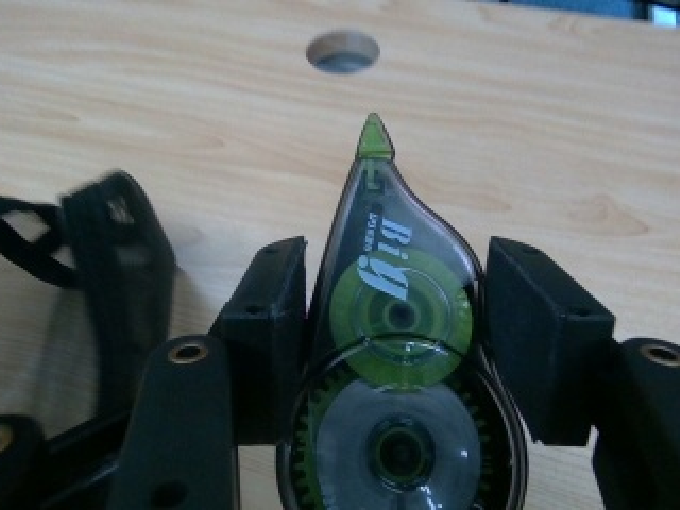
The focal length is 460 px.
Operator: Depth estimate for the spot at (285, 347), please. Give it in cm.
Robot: 7.8
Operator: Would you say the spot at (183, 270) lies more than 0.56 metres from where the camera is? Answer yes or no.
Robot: No
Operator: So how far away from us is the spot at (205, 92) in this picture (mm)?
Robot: 295
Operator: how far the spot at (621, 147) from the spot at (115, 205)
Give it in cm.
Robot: 25.6
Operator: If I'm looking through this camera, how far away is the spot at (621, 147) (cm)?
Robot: 25.3
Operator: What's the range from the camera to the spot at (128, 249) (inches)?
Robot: 6.2
